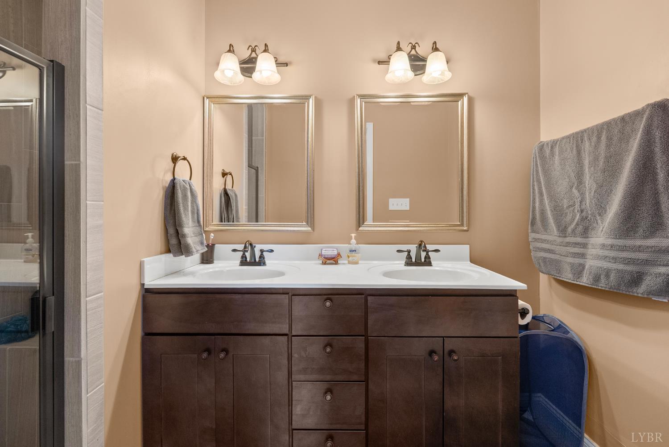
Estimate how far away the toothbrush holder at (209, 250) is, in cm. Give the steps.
Edge pixels: (210, 233), (208, 264)
Real size ≈ 18.0 cm
Apparent size = √((210 - 208)² + (264 - 233)²) = 31 px
Focal length ≈ 300 px
Depth = focal length × real size / apparent size = 300 × 18.0 / 31 = 174.2 cm
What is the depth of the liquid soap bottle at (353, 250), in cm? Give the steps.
Edge pixels: (353, 233), (353, 264)
Real size ≈ 17.5 cm
Apparent size = 264 - 233 = 31 px
Depth = focal length × real size / apparent size = 300 × 17.5 / 31 = 169.4 cm
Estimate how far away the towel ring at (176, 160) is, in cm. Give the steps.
Edge pixels: (174, 152), (174, 177)
Real size ≈ 12.3 cm
Apparent size = 177 - 152 = 25 px
Depth = focal length × real size / apparent size = 300 × 12.3 / 25 = 147.6 cm
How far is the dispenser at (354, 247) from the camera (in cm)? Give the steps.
Edge pixels: (353, 233), (353, 264)
Real size ≈ 17.5 cm
Apparent size = 264 - 233 = 31 px
Depth = focal length × real size / apparent size = 300 × 17.5 / 31 = 169.4 cm
